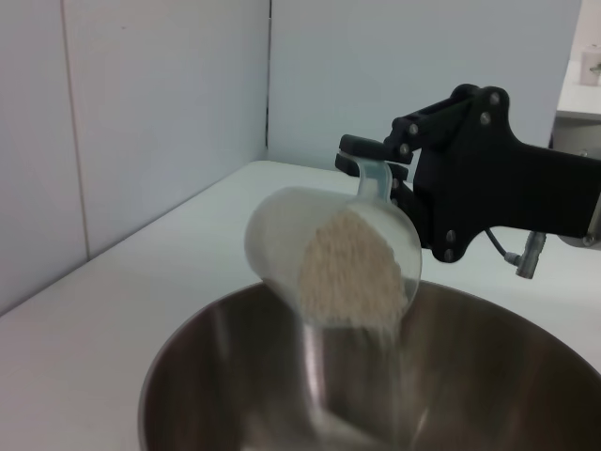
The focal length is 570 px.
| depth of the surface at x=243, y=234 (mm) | 621 |
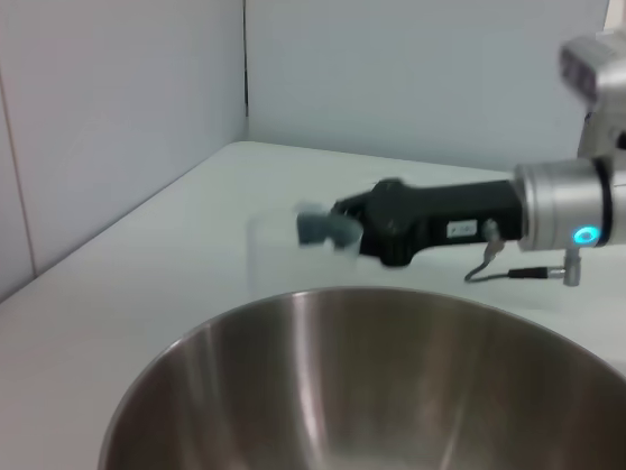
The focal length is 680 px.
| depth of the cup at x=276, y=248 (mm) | 592 |
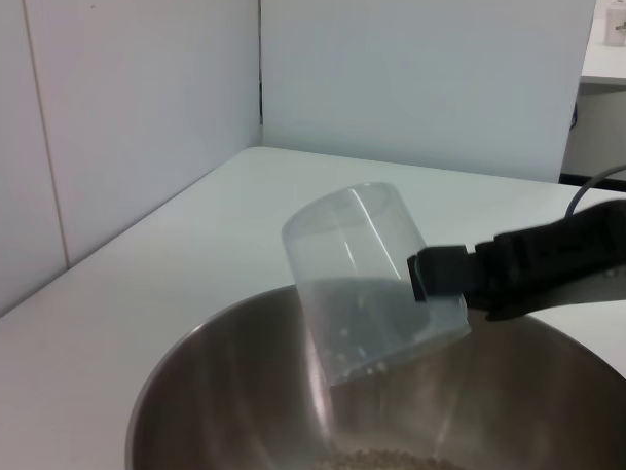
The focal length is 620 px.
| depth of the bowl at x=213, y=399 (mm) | 312 |
